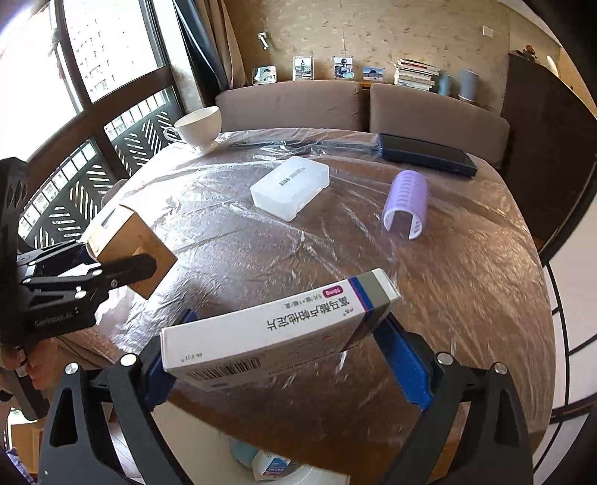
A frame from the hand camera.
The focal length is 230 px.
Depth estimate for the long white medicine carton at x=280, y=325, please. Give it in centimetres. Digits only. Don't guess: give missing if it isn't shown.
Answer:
7.7
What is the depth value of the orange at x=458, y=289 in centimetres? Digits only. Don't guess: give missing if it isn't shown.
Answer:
missing
